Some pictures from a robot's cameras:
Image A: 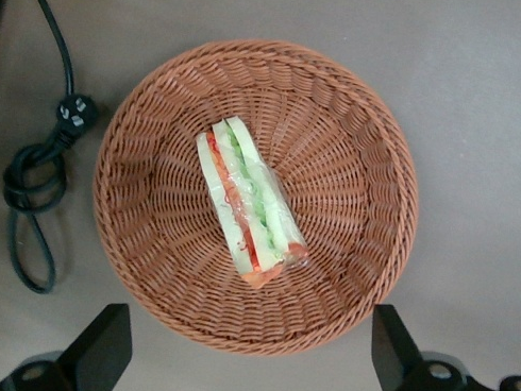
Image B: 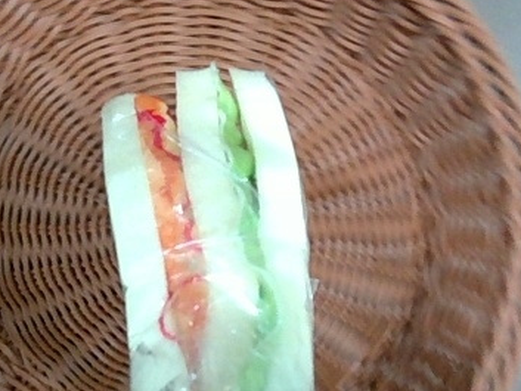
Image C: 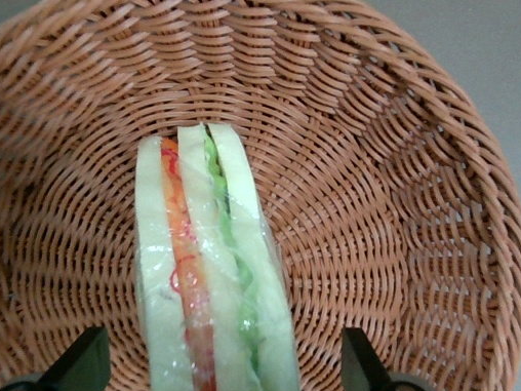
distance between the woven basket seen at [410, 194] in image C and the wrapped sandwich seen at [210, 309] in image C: 12.8cm
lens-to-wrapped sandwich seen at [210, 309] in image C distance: 13.0cm
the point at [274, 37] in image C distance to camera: 18.5cm
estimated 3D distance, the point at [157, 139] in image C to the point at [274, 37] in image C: 7.1cm
